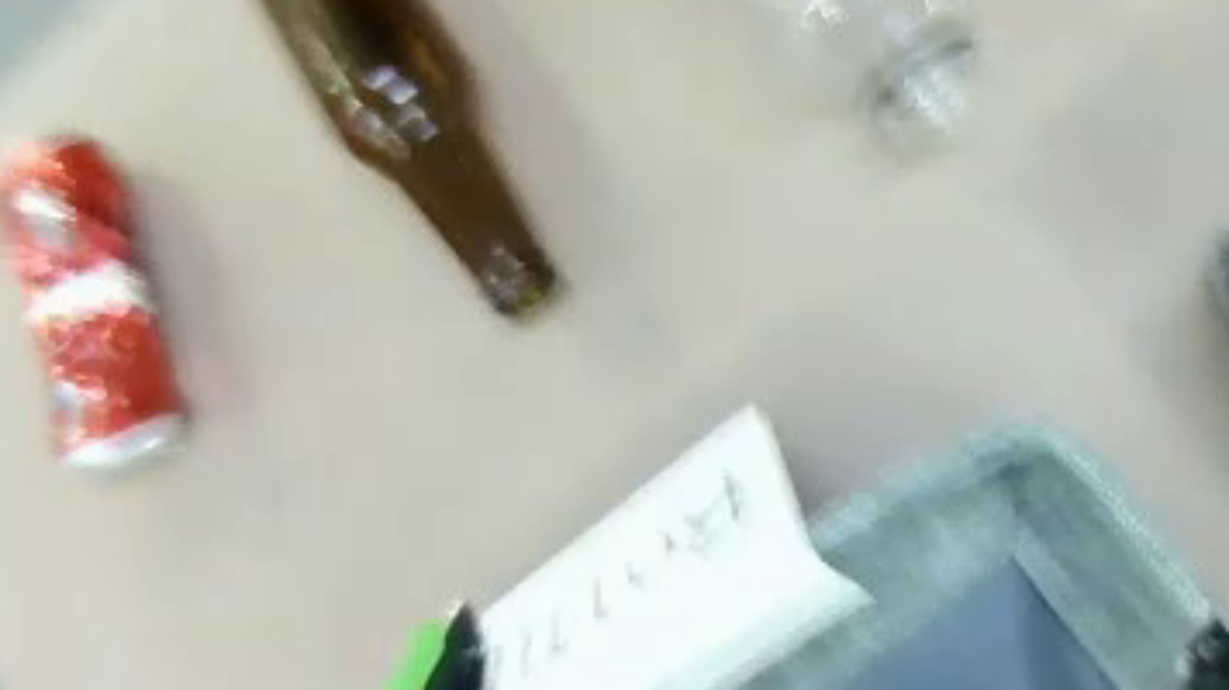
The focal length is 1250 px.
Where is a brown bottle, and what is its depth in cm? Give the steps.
Position in the image: (374, 50)
Edge pixels: (342, 141), (463, 61)
Size in the image = sqrt((463 - 342)**2 + (141 - 61)**2) = 145 px
Physical size ~ 5.0 cm
Distance = focal length * physical size / size in the image = 1250 * 5.0 / 145 = 43.1 cm
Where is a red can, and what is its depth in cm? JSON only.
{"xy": [60, 188], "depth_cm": 43.6}
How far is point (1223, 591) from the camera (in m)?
0.39
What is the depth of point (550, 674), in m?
0.36
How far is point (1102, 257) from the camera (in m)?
0.41
